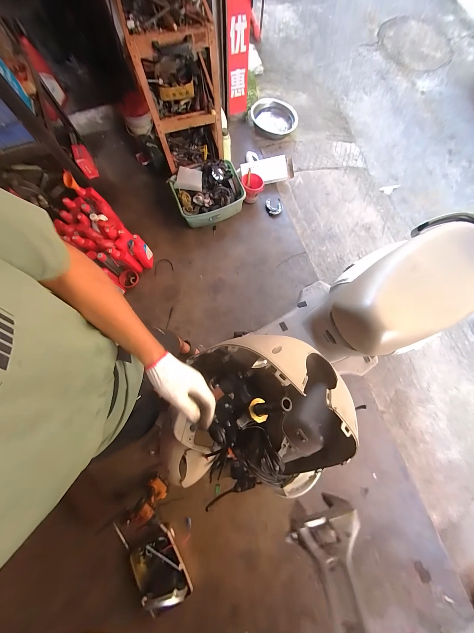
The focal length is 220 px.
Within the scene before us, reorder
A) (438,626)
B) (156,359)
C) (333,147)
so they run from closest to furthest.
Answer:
(156,359) < (438,626) < (333,147)

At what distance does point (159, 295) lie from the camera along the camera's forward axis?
4.865 ft

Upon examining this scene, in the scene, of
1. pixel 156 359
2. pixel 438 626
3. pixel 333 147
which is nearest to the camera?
pixel 156 359

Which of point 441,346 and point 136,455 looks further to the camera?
point 441,346

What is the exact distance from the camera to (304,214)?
1.657 meters

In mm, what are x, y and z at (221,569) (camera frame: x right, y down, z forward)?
(-81, 1291, 1135)

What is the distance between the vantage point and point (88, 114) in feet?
5.341

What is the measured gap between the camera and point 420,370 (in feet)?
5.065

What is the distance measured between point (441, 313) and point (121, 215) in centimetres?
191.2

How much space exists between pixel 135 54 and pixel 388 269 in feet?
4.435

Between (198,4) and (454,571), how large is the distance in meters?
2.950

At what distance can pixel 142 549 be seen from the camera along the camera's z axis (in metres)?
1.213

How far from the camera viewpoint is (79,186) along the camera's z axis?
54.90 inches

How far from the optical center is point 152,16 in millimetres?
874

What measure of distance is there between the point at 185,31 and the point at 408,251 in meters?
1.199

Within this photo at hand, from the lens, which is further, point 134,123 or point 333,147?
point 333,147

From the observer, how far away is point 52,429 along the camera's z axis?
27.2cm

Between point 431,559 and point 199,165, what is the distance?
267.8cm

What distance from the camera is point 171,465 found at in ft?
2.574

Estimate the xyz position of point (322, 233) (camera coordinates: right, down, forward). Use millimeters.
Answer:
(641, -622, 1656)

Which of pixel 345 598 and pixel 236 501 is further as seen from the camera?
pixel 236 501

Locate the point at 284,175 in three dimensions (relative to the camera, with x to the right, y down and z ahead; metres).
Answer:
(0.344, -1.013, 1.601)

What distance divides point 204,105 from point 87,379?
148.9 cm
